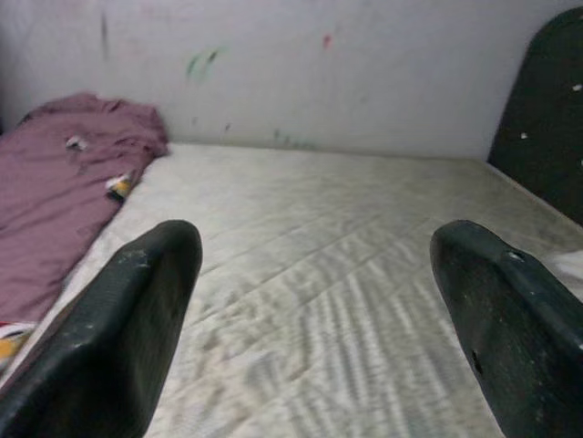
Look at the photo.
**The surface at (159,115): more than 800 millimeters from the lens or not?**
Yes.

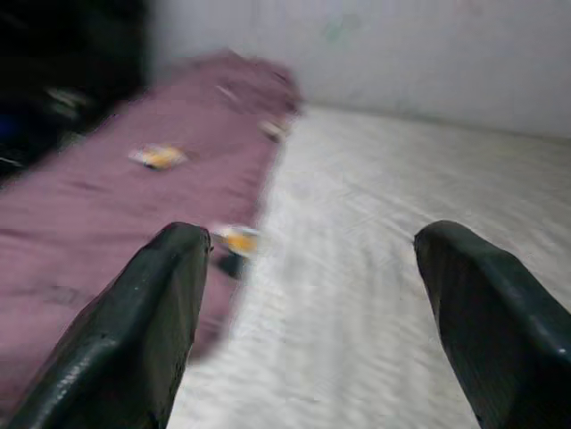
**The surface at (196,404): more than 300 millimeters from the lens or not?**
Yes.

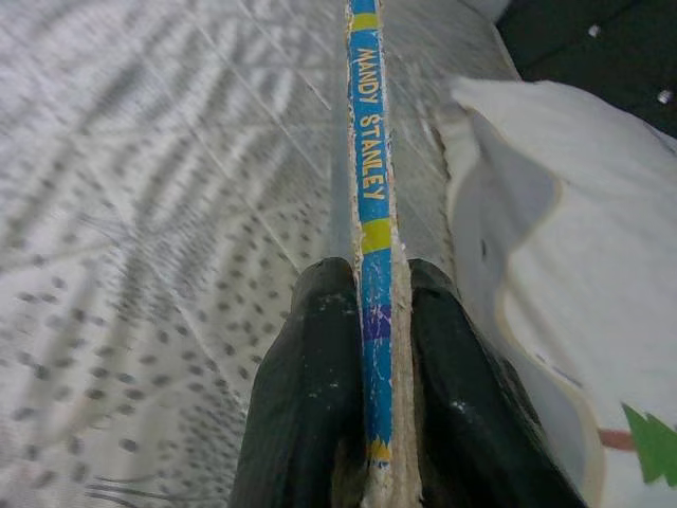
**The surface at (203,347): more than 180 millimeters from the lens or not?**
Yes.

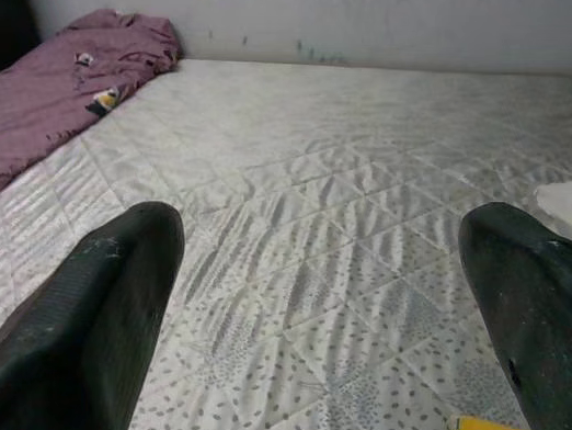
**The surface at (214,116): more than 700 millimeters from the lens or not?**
Yes.

